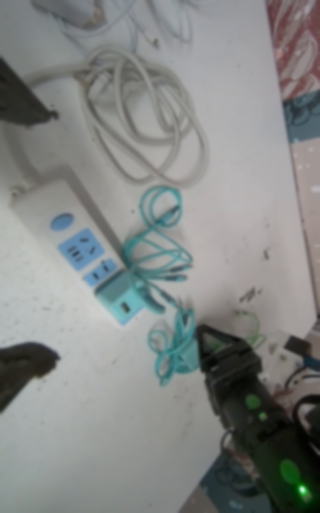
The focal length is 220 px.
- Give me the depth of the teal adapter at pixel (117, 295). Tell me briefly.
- Roughly 0.223 metres from the viewpoint.
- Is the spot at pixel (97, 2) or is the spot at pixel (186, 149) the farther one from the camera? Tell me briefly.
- The spot at pixel (186, 149) sits farther back.
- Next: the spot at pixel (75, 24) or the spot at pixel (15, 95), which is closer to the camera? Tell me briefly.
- The spot at pixel (15, 95) is the nearer one.
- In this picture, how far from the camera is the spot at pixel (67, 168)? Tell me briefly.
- That's 0.235 metres.
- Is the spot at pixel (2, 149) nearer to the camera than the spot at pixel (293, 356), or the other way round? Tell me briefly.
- The spot at pixel (2, 149) sits closer.
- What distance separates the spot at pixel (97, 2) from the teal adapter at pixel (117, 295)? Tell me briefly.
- About 0.304 metres, straight-line.
